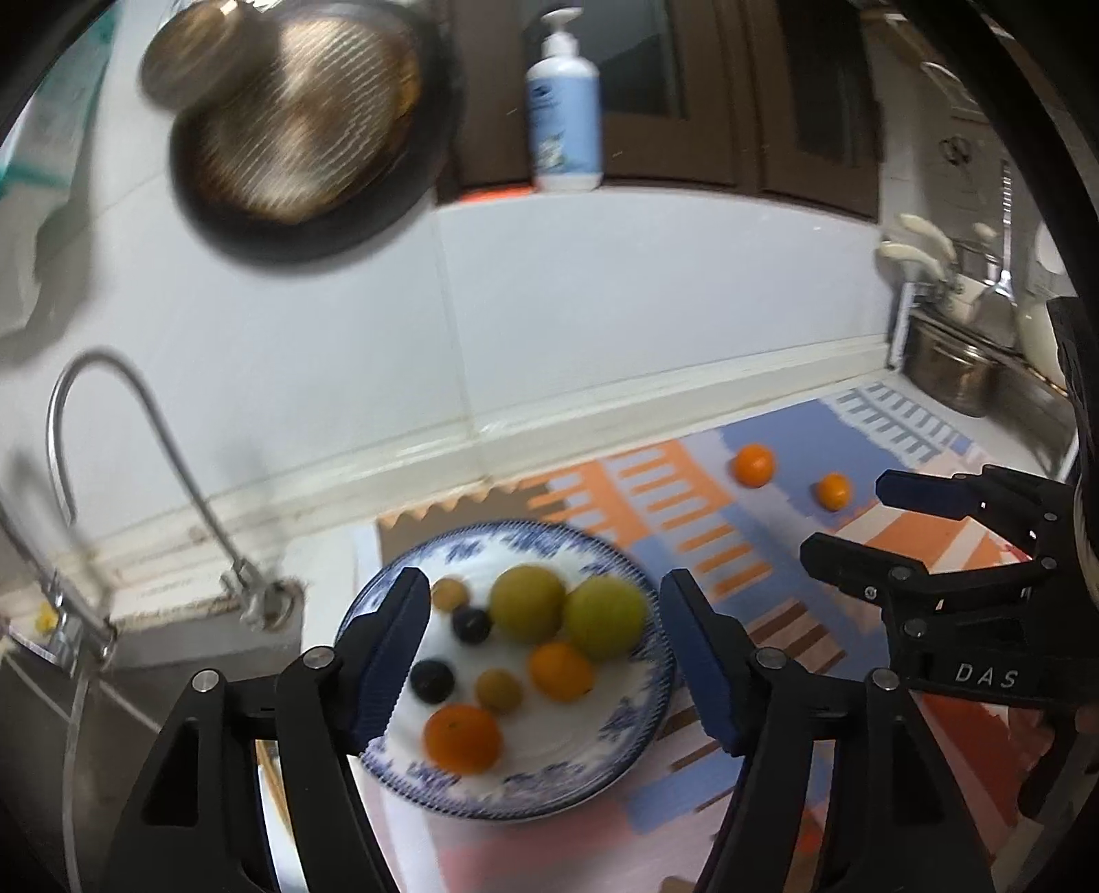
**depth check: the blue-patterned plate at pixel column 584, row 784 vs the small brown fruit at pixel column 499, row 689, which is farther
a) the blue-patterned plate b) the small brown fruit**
b) the small brown fruit

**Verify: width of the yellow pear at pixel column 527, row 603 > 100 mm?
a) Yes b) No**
b) No

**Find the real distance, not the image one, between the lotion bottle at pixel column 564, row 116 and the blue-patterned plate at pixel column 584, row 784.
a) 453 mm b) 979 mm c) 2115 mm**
a) 453 mm

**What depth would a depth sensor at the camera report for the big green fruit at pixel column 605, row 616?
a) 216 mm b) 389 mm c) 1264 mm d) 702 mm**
a) 216 mm

